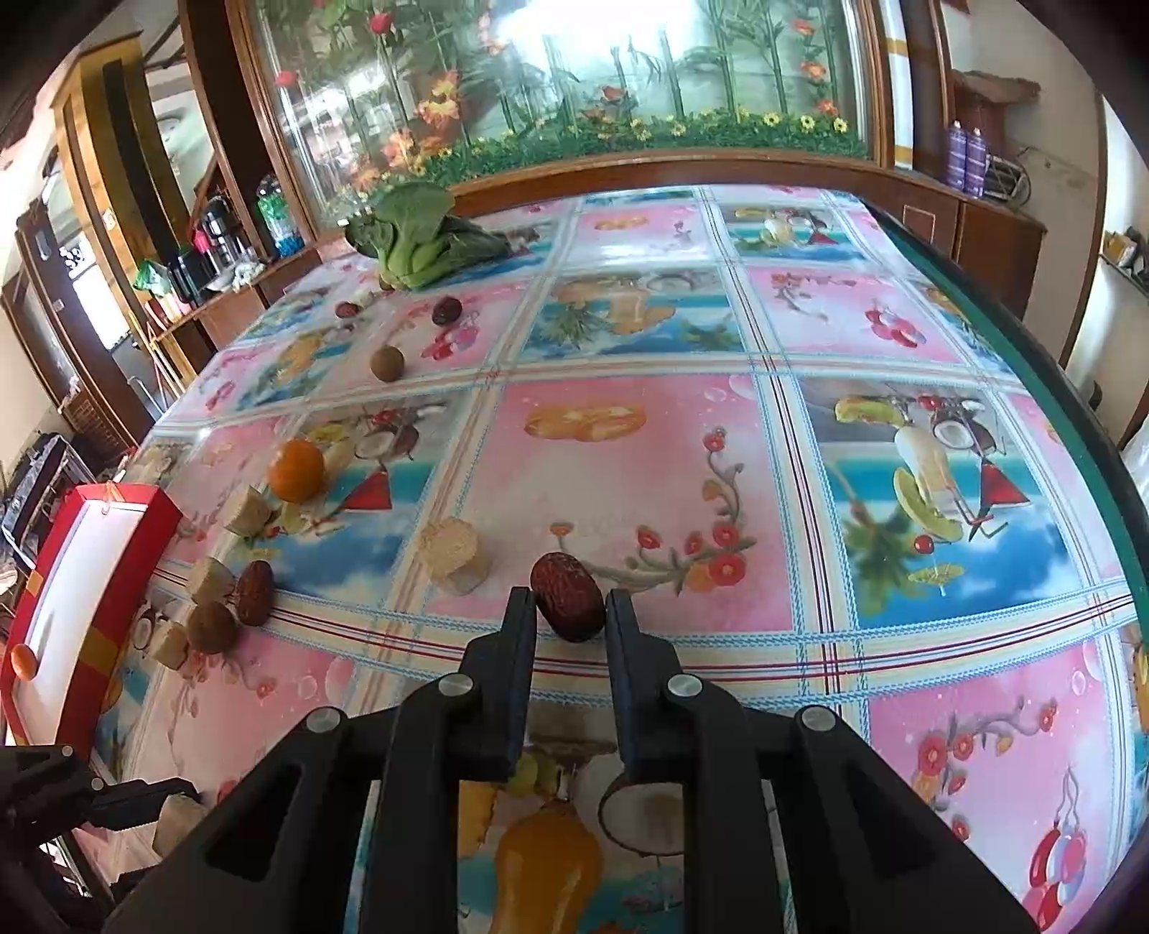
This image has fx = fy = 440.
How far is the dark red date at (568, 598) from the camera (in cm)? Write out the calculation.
Physical size ≈ 2.8 cm
Edge pixels: (545, 554), (591, 639)
Size in the image = √((591 − 545)² + (639 − 554)²) = 97 px
Depth = focal length × physical size ÷ size in the image = 440 × 2.8 ÷ 97 = 12.7 cm
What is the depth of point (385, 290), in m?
0.389
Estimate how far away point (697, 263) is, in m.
0.290
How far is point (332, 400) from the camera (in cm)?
25.9
